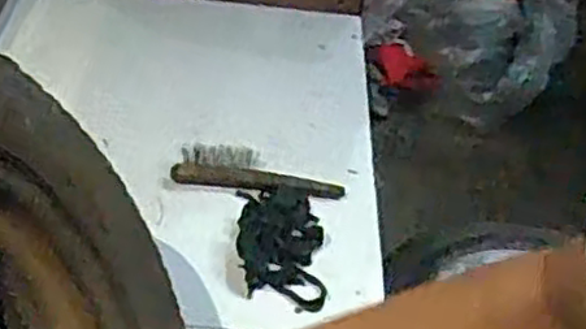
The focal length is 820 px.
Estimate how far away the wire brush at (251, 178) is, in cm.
100.9
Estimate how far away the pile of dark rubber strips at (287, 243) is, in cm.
93.6
